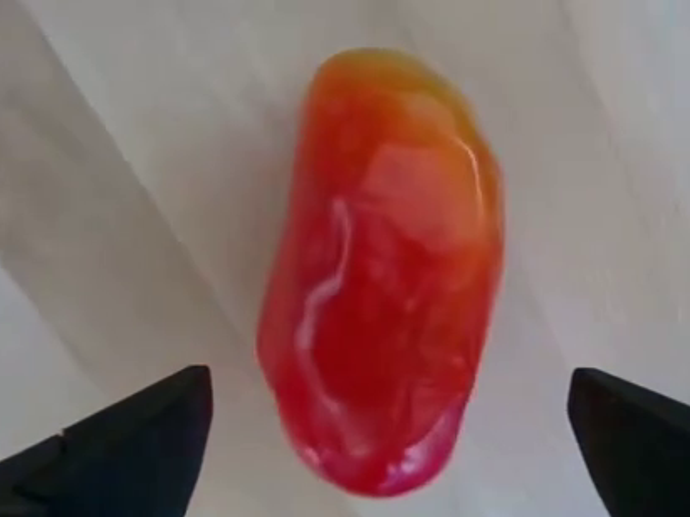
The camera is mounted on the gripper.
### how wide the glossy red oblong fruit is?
about 5.6 centimeters

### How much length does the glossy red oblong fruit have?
about 11.0 centimeters

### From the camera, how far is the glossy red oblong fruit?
about 12.7 centimeters

